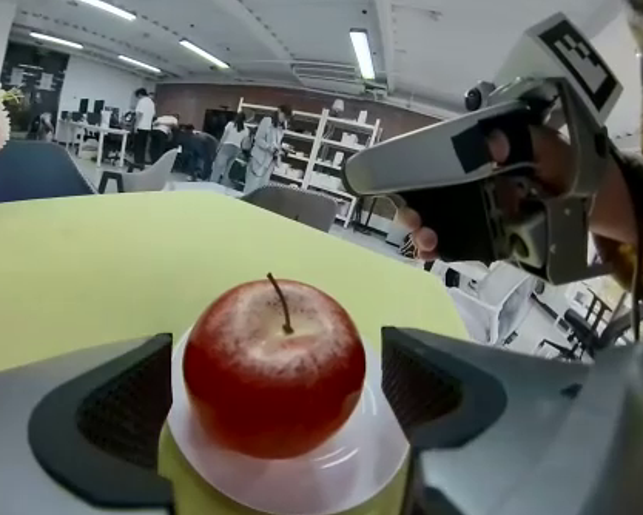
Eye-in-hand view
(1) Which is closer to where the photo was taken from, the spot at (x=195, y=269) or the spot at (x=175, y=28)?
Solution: The spot at (x=195, y=269)
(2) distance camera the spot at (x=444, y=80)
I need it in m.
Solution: 3.00 m
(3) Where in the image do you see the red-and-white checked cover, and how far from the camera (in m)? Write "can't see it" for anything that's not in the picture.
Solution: can't see it
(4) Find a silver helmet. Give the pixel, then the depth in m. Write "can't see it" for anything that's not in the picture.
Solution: can't see it
